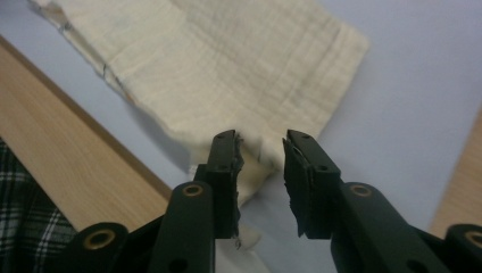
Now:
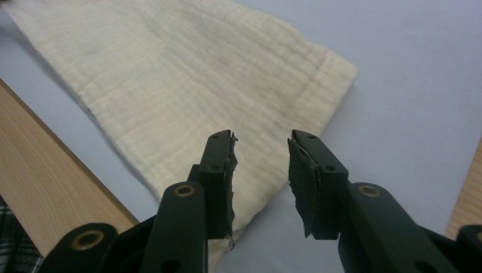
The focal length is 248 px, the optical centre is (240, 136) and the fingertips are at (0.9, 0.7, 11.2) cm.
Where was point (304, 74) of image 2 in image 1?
[322, 43]
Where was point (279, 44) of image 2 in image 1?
[298, 11]
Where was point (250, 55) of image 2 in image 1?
[268, 18]
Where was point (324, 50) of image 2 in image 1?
[340, 21]
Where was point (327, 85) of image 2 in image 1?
[344, 55]
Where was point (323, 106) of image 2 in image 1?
[341, 76]
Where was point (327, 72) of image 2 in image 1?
[343, 42]
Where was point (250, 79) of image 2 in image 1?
[269, 43]
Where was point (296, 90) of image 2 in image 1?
[315, 59]
